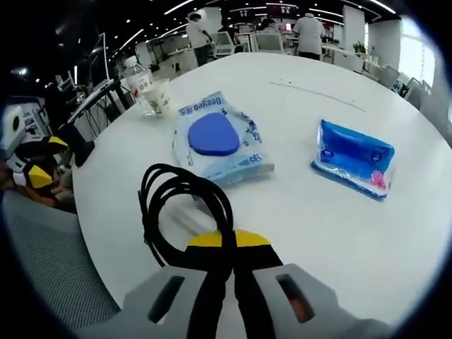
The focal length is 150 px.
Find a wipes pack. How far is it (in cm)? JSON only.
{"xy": [242, 159], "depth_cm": 18.8}
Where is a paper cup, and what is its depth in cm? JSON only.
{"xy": [156, 93], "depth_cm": 27.3}
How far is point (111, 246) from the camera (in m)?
0.140
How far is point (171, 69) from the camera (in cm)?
401.9
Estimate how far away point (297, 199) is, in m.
0.152
